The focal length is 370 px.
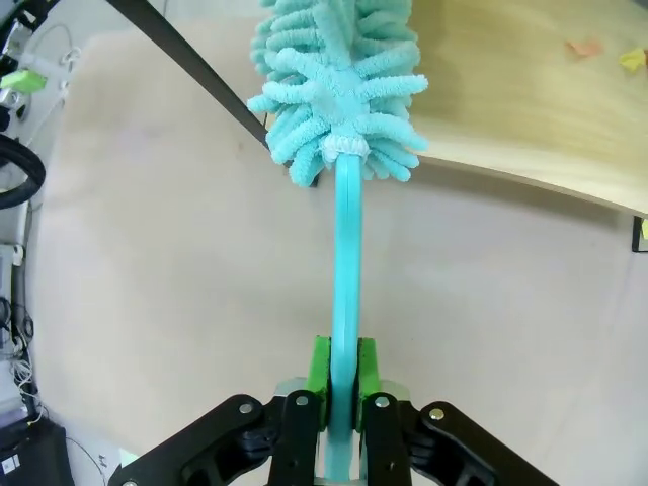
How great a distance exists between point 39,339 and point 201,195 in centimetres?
44.3

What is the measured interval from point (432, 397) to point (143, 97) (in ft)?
1.684

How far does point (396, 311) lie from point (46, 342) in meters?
0.588

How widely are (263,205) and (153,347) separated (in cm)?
23.9

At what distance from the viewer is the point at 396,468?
79mm

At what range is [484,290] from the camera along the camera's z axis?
1.090 ft

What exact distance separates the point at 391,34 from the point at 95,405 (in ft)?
2.025

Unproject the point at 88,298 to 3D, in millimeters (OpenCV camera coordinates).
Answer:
(-336, 65, 475)

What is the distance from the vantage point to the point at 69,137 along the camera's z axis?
19.00 inches

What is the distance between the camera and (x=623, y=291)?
0.288 meters

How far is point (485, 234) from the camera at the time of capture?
33.2 centimetres

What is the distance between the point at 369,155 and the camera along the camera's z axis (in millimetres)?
141

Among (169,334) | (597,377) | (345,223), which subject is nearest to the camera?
(345,223)

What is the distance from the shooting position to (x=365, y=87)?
0.409 ft

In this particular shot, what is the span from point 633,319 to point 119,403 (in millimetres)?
671

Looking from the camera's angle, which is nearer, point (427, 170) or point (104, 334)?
point (427, 170)

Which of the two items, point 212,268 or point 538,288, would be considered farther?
point 212,268

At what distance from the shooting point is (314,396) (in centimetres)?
10.9

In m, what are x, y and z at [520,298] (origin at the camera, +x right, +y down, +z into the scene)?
(0.200, 0.043, 0.322)

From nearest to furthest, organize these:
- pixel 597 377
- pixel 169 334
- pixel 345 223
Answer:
pixel 345 223
pixel 597 377
pixel 169 334

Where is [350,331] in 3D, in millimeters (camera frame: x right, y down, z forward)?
(13, 28, 131)

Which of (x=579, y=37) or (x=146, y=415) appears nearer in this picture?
(x=579, y=37)

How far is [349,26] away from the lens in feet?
0.404
